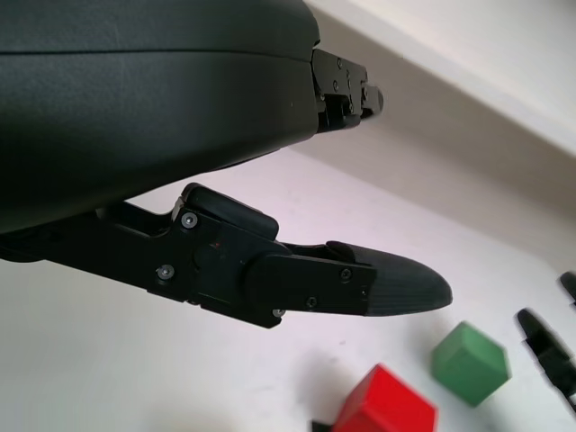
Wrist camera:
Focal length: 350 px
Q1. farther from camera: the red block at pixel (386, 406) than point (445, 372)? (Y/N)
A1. N

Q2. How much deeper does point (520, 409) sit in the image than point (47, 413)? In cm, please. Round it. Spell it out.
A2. Eighteen centimetres

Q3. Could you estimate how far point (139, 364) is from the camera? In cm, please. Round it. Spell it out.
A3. Twenty-two centimetres

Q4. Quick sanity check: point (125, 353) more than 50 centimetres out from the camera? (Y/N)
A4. N

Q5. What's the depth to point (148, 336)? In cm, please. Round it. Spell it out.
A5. Twenty-four centimetres

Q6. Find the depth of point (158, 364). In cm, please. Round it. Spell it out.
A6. Twenty-three centimetres

